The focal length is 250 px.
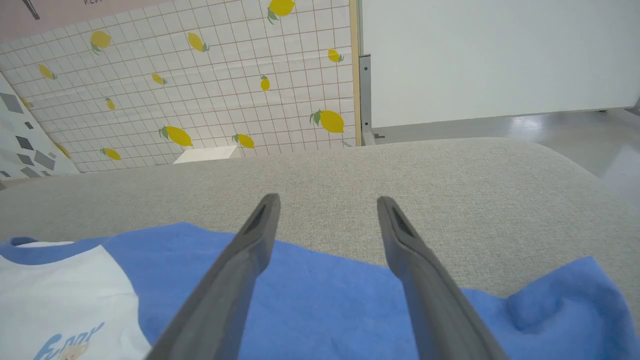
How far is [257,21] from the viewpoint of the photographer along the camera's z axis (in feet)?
2.289

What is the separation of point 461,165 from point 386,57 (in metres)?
0.714

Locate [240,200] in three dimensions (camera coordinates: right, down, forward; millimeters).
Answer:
(-98, 28, 304)

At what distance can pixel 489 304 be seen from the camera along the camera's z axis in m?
0.169

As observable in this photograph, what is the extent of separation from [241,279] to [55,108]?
1.312 m

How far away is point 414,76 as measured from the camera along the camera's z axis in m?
0.927

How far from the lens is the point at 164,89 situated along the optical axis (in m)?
0.827

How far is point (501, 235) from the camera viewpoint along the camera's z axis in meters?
0.223

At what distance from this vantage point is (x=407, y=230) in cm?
8.6

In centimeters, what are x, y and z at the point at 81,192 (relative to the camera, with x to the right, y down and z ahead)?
(-38.1, 2.3, 38.1)

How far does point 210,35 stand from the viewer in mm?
724

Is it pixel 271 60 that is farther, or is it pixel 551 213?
pixel 271 60

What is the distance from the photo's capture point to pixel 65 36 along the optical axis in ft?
2.411

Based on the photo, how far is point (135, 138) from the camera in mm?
948

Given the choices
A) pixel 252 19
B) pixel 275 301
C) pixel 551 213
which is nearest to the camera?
pixel 275 301

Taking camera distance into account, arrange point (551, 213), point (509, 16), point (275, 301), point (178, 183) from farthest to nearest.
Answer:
point (509, 16), point (178, 183), point (551, 213), point (275, 301)

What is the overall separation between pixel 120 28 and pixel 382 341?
1021 millimetres

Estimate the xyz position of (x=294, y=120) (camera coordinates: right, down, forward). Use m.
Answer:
(-0.088, -0.203, 0.869)

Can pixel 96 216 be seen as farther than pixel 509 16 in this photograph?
No

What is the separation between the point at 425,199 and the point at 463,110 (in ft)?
2.979

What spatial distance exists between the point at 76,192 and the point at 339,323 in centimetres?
46.6

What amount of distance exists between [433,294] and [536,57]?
1.191 m

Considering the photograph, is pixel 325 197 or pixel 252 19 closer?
pixel 325 197
